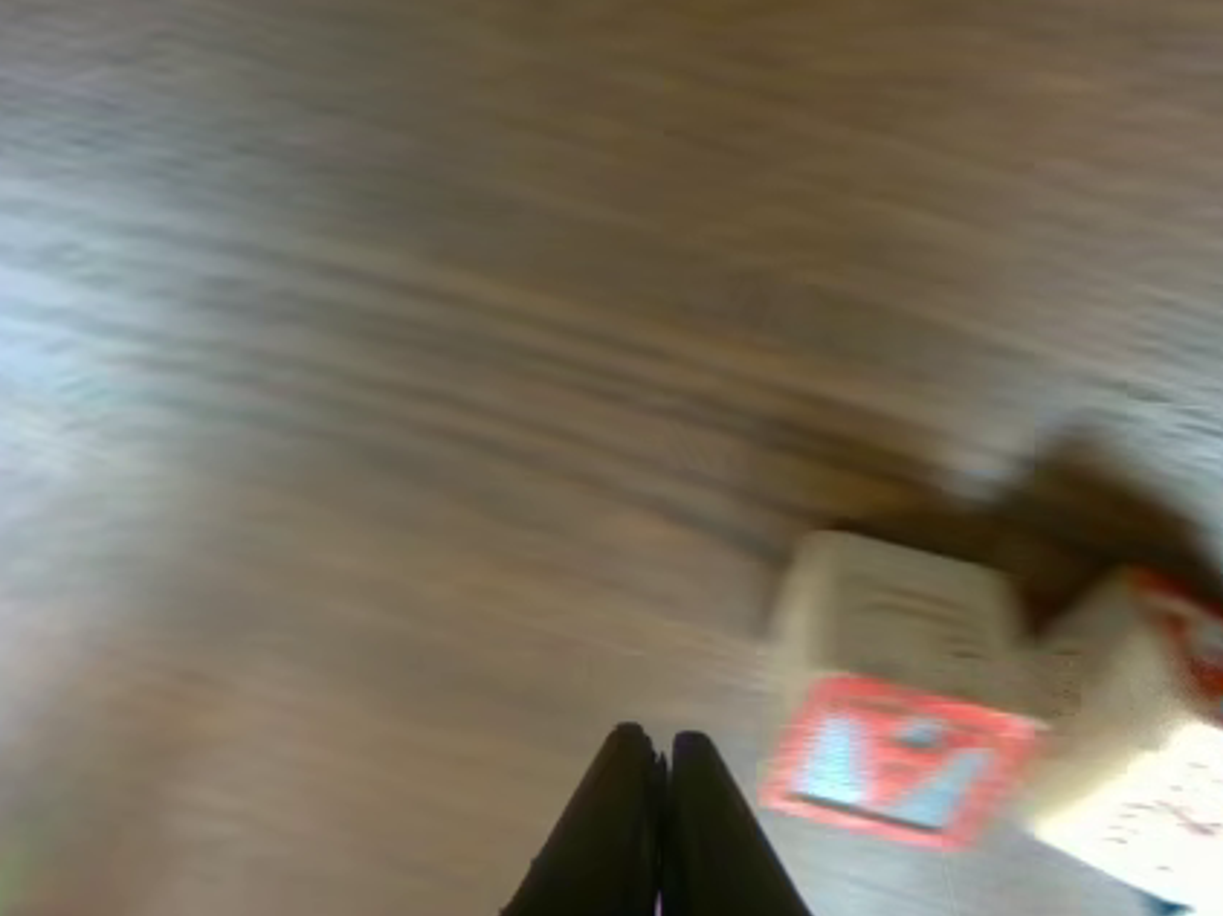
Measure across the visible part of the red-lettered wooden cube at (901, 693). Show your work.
Physical span ≈ 4.0 cm
Endpoints: (869, 830), (935, 556)
Span in pixels = √((935 − 869)² + (830 − 556)²) = 282 px
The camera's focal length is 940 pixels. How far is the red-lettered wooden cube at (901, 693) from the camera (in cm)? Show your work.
Depth = focal length × physical span / span in pixels = 940 × 4.0 / 282 = 13.3 cm
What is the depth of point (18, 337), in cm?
14.8
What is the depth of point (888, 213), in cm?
11.9
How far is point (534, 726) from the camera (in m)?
0.178
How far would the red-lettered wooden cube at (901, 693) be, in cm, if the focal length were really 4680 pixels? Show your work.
Depth = focal length × physical span / span in pixels = 4680 × 4.0 / 282 = 66.4 cm
